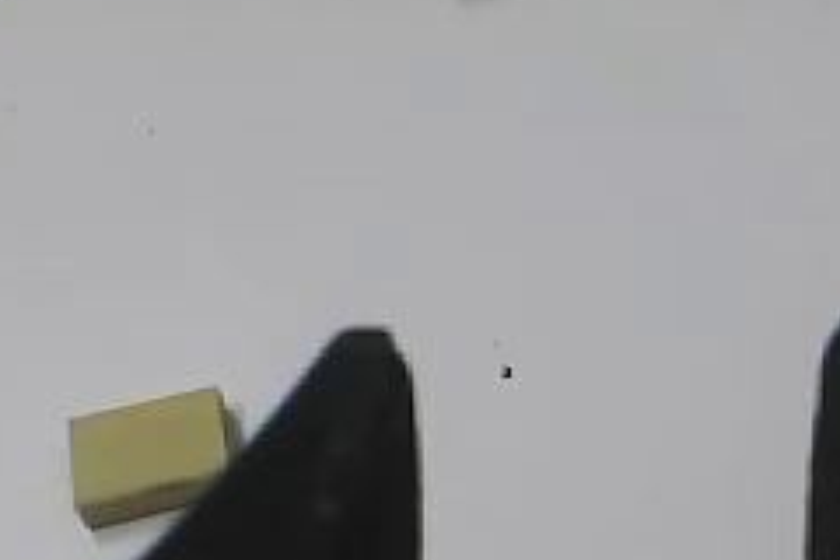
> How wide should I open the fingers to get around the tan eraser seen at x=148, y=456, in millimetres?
About 30 millimetres.
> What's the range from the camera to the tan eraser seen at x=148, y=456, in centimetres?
About 35.4 centimetres.
